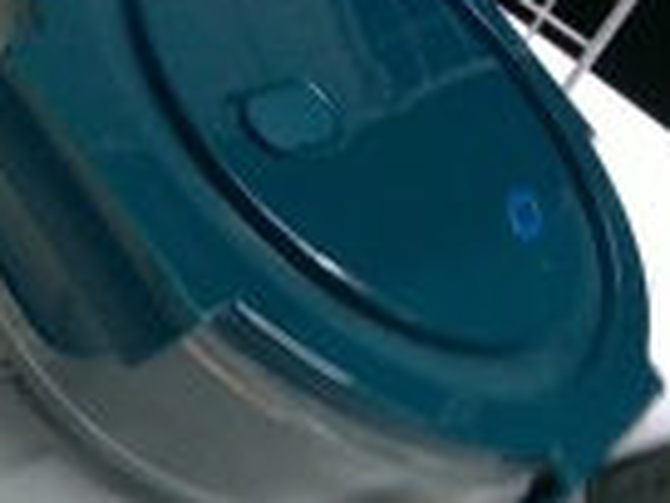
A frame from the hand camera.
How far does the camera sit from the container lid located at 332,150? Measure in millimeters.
approx. 199 mm

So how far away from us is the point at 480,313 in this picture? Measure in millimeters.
approx. 196 mm

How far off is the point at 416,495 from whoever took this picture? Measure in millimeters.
approx. 254 mm

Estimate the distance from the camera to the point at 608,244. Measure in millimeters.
approx. 243 mm

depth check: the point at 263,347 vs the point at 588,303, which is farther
the point at 588,303

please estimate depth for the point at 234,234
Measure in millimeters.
approx. 170 mm

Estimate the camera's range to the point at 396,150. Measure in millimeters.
approx. 213 mm

